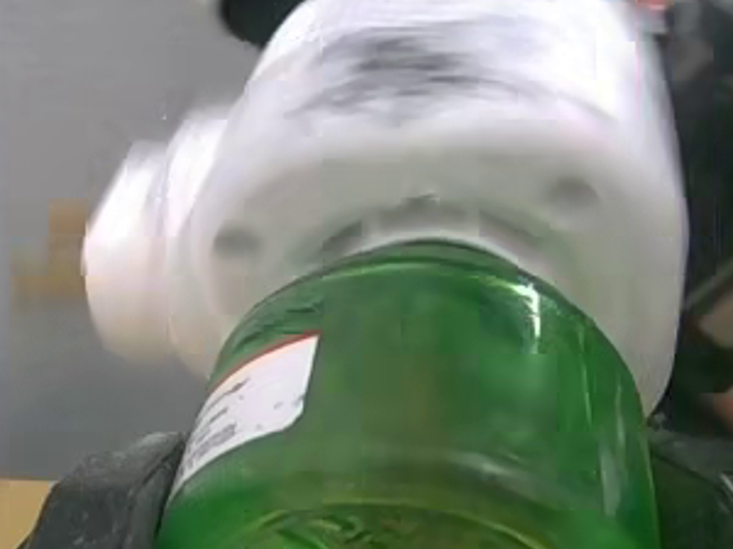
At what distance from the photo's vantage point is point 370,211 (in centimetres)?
10.1

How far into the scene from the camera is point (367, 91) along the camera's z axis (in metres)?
0.104

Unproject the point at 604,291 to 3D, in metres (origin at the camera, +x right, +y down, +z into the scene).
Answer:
(0.023, 0.002, 0.099)

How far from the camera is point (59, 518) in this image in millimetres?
73

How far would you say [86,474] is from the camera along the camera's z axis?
0.081 metres

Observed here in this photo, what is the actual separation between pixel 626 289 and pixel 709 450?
22mm

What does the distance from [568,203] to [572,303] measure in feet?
0.035

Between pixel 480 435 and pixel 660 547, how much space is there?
24 millimetres

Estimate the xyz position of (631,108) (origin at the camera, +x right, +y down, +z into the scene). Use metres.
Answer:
(0.028, -0.017, 0.107)

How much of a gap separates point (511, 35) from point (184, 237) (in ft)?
0.137

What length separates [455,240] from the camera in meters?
0.093

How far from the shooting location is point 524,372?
0.079 metres

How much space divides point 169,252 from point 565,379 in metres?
0.050

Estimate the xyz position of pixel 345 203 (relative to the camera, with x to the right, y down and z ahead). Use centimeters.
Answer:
(-0.2, -0.7, 10.1)

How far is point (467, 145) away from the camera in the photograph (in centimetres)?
9.3

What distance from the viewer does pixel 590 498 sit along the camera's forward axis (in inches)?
2.80

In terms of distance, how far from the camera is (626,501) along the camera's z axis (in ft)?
0.244
